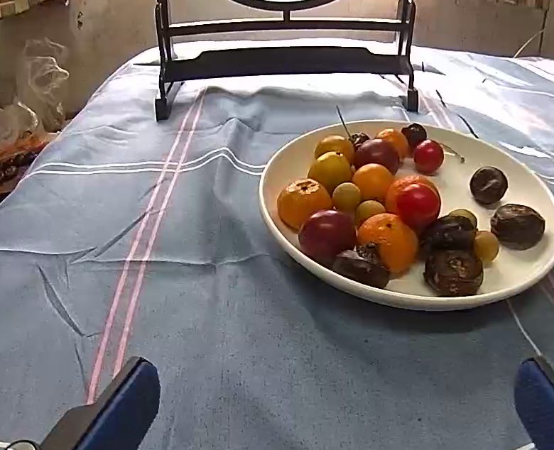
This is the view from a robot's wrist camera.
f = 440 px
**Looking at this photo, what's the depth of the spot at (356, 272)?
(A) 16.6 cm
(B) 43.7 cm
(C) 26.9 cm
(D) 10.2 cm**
(C) 26.9 cm

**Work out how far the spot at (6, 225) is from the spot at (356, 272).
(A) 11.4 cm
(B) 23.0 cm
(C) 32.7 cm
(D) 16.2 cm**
(C) 32.7 cm

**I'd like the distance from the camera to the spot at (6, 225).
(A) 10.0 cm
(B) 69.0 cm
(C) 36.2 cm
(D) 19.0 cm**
(C) 36.2 cm

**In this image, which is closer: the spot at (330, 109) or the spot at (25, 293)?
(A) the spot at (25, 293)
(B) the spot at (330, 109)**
(A) the spot at (25, 293)

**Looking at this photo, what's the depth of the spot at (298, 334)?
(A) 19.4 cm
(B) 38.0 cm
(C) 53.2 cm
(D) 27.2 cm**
(D) 27.2 cm

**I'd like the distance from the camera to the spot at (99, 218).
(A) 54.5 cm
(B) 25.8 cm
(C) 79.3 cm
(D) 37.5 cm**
(D) 37.5 cm

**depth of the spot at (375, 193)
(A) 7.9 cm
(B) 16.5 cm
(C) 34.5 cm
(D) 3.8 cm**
(C) 34.5 cm

